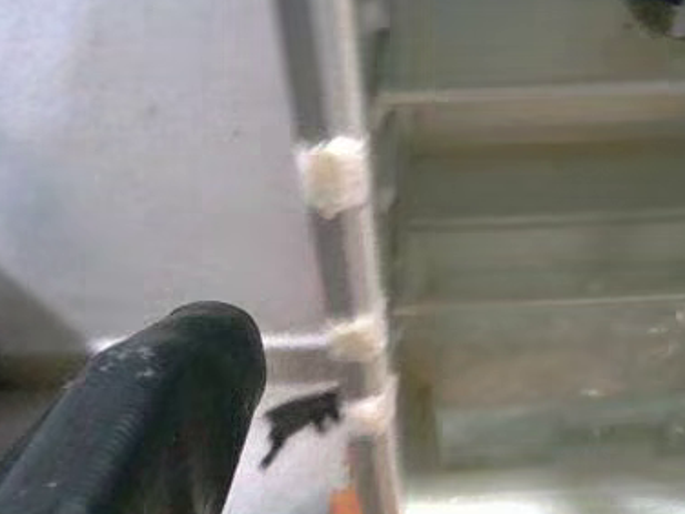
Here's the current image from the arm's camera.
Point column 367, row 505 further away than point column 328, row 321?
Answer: yes
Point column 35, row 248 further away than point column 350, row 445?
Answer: yes
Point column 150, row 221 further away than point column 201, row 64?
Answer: yes
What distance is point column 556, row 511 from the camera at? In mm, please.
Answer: 649 mm
